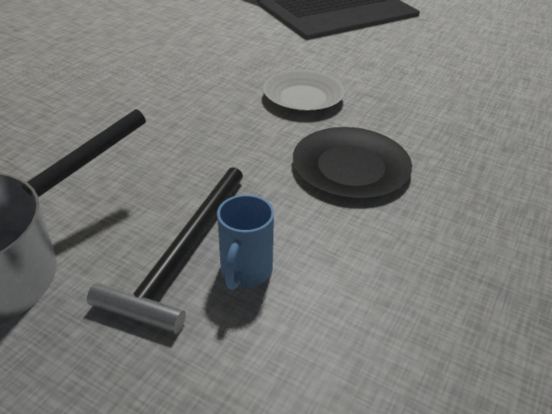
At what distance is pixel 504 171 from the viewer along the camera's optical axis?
0.868m

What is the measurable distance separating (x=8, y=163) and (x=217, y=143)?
313 millimetres

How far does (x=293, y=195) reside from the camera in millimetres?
810

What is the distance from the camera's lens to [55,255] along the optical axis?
0.709 meters

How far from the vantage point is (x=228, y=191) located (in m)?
0.785

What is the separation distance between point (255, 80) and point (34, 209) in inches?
20.60

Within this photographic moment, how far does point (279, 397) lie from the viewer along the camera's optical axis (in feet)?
1.855

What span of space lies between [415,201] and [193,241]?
1.076 feet

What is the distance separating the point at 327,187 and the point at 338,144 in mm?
127

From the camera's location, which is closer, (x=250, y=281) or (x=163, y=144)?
(x=250, y=281)

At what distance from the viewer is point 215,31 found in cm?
123.9

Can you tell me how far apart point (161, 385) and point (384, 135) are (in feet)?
1.774

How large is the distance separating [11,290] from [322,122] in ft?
1.834

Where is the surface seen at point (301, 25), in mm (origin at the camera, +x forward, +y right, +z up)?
(1252, 57, 412)

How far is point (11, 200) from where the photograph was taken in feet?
2.306

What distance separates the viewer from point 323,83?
1049 mm

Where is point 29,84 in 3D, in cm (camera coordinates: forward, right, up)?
(103.7, -45.1, 22.5)

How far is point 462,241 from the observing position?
0.744 m

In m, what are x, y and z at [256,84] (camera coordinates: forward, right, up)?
(1.062, -0.037, 0.235)
